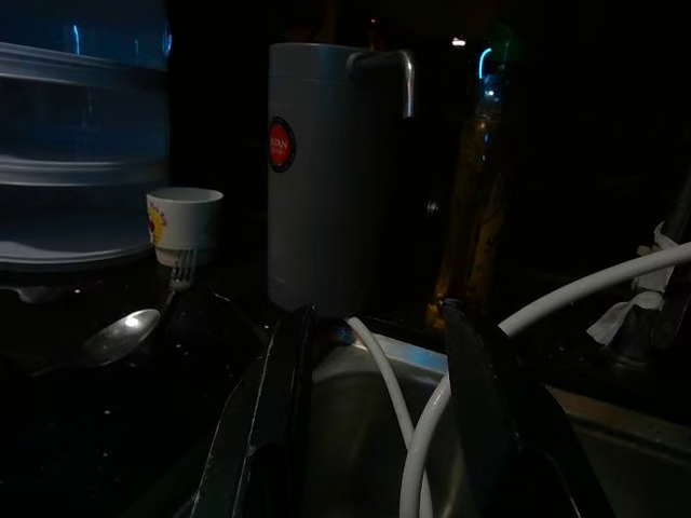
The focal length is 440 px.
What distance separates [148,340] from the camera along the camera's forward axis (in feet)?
1.112

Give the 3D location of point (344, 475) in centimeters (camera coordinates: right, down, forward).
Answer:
(0.2, 20.9, 40.3)

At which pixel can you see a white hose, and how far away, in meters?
(416, 454), 0.244 meters

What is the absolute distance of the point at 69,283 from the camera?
0.439 meters

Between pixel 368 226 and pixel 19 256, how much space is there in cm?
36.3

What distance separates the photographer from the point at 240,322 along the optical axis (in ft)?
1.299

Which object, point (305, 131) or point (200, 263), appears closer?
point (305, 131)

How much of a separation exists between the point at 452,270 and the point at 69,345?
325mm

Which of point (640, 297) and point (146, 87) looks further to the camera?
point (146, 87)

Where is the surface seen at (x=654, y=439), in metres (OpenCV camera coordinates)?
(0.243, 0.148, 0.338)

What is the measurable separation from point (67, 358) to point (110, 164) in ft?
0.729

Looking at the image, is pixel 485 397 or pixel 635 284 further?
pixel 635 284

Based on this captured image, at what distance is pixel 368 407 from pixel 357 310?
0.091 m

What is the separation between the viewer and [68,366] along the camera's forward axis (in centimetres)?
31.3

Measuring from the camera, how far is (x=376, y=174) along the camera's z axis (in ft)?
1.255

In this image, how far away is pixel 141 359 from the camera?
33.1 cm

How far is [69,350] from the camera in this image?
33.3 cm

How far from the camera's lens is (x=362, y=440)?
394mm
